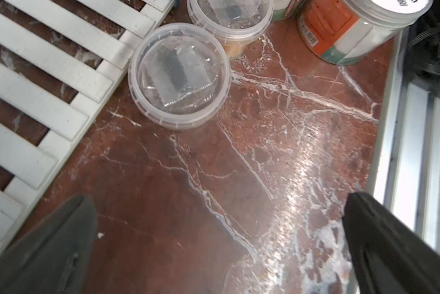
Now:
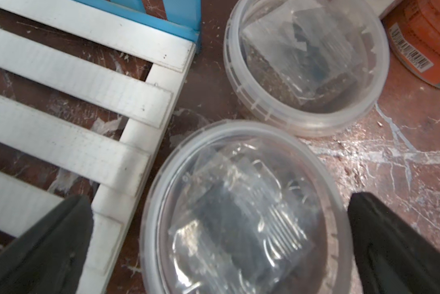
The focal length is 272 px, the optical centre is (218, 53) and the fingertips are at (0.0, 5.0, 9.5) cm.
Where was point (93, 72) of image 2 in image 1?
[108, 0]
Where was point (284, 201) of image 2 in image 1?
[202, 64]
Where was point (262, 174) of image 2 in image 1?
[195, 52]
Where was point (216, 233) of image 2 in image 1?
[166, 70]
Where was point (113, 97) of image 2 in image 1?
[118, 16]
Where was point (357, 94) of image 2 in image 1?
[252, 26]
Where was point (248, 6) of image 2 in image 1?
out of view
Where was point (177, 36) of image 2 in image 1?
out of view
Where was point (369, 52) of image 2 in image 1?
[264, 11]
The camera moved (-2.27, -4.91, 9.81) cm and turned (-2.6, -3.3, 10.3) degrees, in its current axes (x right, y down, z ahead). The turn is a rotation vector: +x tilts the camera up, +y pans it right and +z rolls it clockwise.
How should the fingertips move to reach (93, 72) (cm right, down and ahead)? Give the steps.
Same point in image 1: (108, 0)
Lens distortion: small, but non-square pixels can throw off triangulation
Depth by eye ≈ 15.1 cm
Right of the camera = (x - centre x) · depth / focal length = (93 - 218) · 15.1 / 272 = -6.9 cm
Down from the camera = (y - centre y) · depth / focal length = (72 - 53) · 15.1 / 272 = 1.1 cm
From the fingertips = (right, down, depth) - fingertips = (-6.9, 1.1, 15.1) - (0.0, 5.0, 9.5) = (-6.9, -3.9, 5.6) cm
Between the fingers? no
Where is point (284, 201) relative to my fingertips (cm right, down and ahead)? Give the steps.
Same point in image 1: (202, 64)
Lens distortion: small
Corrected for the turn = (202, 64) rotated by (2.6, 3.3, -10.3) degrees = (219, 53)
Disparity in y = 53 - 201 = -148 px
Pixels from centre = 53 - 53 = 0 px
Depth = (focal length · move down - pixels from centre · move ahead) / disparity = (272 · (-4.91) - 0 · 9.81) / (-148) = (-1335.52 - 0) / (-148) = -1335.52 / (-148) = 9.0 cm
Right of the camera ≈ 2.2 cm
Down from the camera ≈ 4.6 cm
From the fingertips = (right, down, depth) - fingertips = (2.2, 4.6, 9.0) - (0.0, 5.0, 9.5) = (2.2, -0.4, -0.5) cm
Between the fingers? maybe
